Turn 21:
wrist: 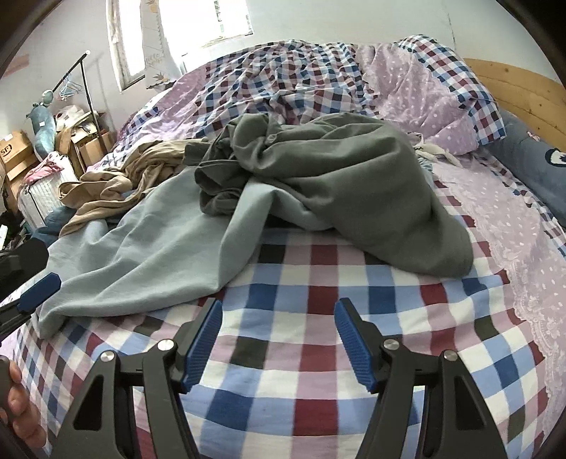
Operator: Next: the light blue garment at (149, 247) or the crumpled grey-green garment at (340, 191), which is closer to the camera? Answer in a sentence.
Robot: The crumpled grey-green garment is closer.
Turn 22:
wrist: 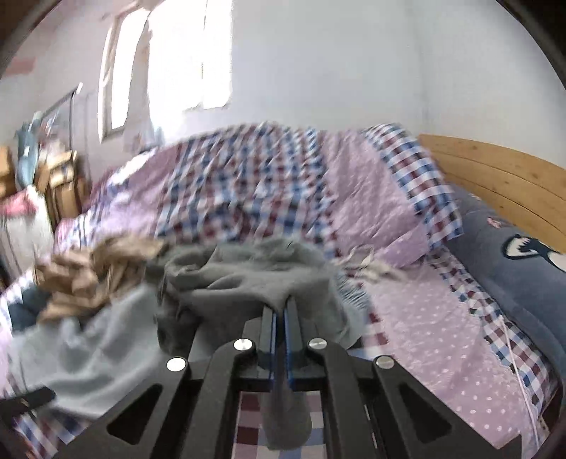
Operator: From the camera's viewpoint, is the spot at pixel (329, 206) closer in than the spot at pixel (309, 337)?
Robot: No.
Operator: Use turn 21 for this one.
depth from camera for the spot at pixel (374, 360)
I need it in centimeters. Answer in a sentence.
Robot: The depth is 6.9 cm.
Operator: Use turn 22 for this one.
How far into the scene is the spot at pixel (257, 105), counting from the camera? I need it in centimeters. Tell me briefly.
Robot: 97.1 cm.
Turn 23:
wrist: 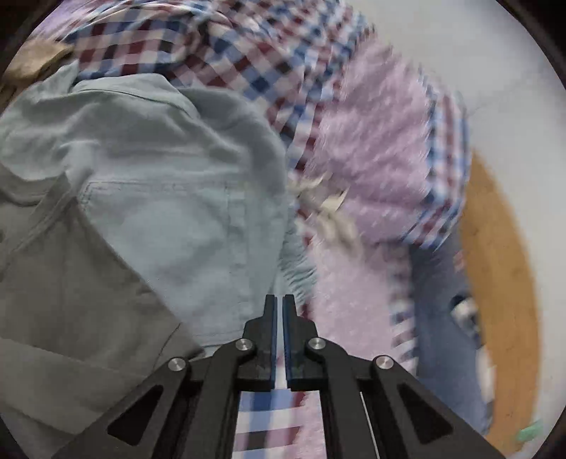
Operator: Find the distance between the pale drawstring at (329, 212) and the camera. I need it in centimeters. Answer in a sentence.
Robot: Its depth is about 33.8 cm.
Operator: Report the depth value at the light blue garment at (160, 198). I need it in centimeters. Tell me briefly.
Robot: Maybe 17.2 cm.
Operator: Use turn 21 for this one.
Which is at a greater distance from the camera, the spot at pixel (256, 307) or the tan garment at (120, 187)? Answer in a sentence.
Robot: I think the tan garment at (120, 187).
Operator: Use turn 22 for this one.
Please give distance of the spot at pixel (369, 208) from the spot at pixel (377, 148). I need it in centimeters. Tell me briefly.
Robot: Best guess: 20.8 cm.
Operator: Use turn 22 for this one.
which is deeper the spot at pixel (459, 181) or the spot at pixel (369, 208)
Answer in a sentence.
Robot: The spot at pixel (459, 181) is the farther one.
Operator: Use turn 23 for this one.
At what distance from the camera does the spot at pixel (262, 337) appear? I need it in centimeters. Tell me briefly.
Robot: Estimated at 8.4 cm.
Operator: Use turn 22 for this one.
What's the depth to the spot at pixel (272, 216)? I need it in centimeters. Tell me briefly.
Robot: Depth: 55.8 cm.
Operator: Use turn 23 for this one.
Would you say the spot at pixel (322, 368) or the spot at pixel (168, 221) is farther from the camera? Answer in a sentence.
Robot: My answer is the spot at pixel (168, 221).
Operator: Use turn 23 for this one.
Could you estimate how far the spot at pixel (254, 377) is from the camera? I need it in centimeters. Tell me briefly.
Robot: Somewhere near 6.4 cm.
